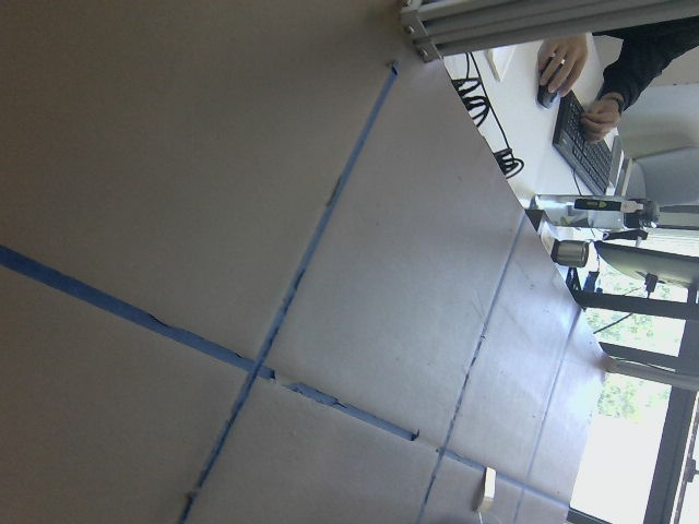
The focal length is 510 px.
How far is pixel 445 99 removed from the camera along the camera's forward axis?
60.6 centimetres

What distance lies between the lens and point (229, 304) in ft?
1.320

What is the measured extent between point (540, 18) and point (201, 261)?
0.369 meters

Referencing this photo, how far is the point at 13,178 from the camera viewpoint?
11.04 inches

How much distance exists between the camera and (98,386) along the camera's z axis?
330mm

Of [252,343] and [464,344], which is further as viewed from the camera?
[464,344]

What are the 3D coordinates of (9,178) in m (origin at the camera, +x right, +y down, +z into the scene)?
(-0.188, -0.048, 0.279)

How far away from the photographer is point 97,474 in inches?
13.25

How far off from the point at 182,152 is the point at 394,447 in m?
0.429

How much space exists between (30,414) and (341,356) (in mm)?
282

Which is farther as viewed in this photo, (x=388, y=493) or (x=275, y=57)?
(x=388, y=493)

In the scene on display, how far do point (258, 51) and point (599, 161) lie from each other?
124.9 centimetres

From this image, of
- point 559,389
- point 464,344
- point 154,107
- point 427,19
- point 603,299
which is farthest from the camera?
point 603,299

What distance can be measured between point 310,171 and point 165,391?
21.7 cm

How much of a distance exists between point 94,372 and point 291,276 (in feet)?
0.578

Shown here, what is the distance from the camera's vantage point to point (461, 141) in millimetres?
647

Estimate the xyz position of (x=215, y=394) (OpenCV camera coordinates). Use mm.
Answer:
(-106, 103, 401)

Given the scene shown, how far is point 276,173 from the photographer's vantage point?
0.423m

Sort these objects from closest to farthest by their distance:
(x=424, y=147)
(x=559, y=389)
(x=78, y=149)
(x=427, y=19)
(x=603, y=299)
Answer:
(x=78, y=149)
(x=427, y=19)
(x=424, y=147)
(x=559, y=389)
(x=603, y=299)

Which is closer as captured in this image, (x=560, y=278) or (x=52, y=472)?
(x=52, y=472)

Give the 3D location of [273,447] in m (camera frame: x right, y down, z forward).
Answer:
(-0.069, 0.164, 0.458)

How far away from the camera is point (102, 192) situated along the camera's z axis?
1.043ft

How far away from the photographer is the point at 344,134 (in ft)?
1.575
